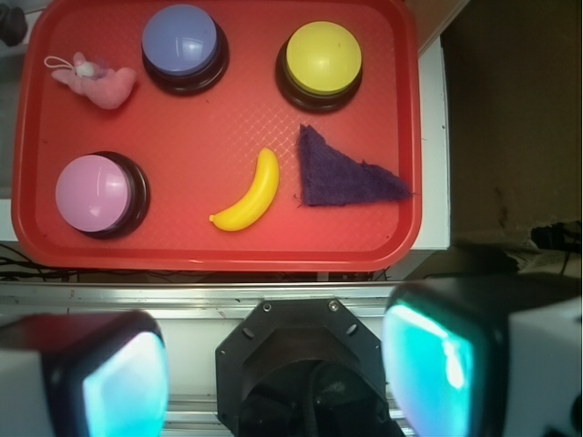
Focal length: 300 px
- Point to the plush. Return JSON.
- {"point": [97, 82]}
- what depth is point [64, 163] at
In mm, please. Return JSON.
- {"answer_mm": 289}
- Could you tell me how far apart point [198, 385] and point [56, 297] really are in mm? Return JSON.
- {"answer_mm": 163}
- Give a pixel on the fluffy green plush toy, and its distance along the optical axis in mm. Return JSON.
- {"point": null, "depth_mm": null}
